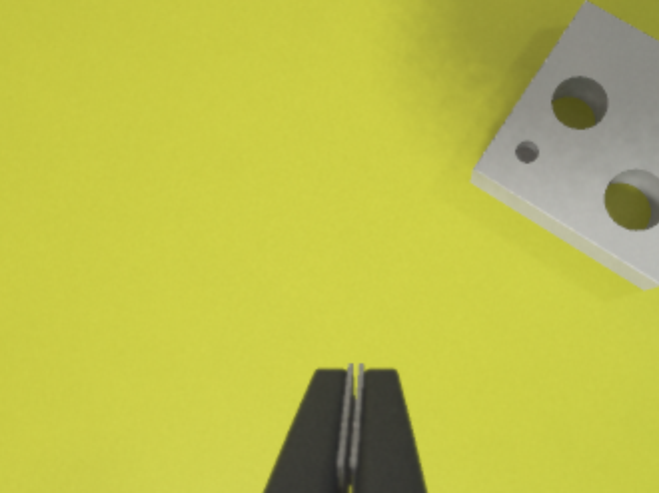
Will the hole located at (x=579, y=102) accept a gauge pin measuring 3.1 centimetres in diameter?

No

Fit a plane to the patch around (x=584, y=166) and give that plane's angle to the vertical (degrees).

90°

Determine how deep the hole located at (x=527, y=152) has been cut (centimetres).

0.6 centimetres

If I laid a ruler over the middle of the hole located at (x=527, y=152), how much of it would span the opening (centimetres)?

0.7 centimetres

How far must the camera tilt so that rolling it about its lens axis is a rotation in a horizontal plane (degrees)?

13°

